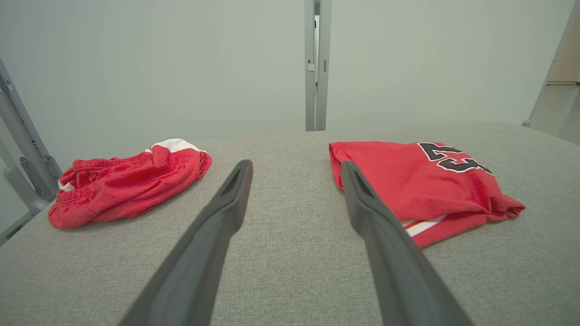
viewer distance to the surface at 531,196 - 0.296 m.
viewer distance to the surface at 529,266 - 0.214 m.
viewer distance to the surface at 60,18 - 0.615 m.
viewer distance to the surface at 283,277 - 0.215 m.
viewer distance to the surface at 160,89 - 0.744 m.
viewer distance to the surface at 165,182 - 0.296 m.
